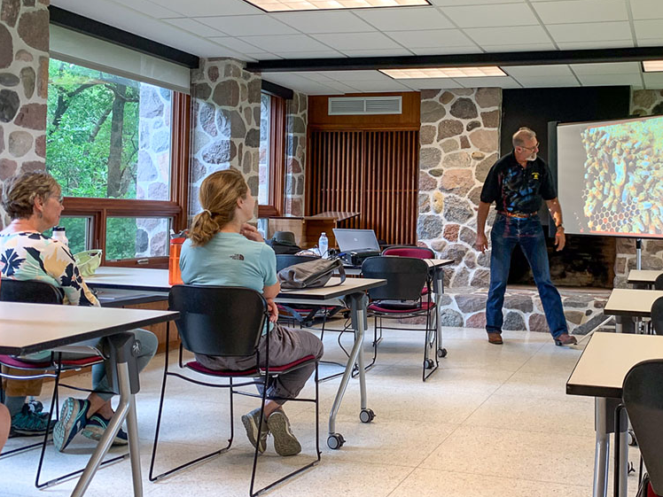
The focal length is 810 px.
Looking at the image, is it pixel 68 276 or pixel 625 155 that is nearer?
pixel 68 276

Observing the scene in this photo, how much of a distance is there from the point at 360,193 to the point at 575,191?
3.12 meters

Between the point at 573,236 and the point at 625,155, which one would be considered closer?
the point at 625,155

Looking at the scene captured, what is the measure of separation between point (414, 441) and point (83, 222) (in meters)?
3.72

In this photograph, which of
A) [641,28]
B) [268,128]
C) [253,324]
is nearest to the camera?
[253,324]

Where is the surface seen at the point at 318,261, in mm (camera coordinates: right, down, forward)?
(-60, 64, 3864)

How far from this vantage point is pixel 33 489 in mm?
3132

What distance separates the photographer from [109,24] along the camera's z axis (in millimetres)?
6540

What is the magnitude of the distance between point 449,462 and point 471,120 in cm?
592

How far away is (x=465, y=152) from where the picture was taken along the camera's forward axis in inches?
350

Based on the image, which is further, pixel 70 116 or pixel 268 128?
pixel 268 128

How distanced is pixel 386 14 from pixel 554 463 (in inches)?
143

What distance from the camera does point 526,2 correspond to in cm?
545

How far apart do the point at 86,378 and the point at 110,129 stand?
7.89 ft

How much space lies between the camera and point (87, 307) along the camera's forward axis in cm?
283

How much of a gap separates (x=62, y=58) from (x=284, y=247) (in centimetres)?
231

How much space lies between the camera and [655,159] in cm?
628

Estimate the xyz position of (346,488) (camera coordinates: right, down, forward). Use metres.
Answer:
(0.06, 0.95, 3.18)

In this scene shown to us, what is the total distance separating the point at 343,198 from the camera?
9.86 m

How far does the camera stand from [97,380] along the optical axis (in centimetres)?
373

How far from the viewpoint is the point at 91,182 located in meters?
6.58

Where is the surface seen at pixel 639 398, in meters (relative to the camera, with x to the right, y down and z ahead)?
(0.63, 0.31, 1.64)

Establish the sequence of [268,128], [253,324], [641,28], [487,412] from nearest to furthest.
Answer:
[253,324] → [487,412] → [641,28] → [268,128]
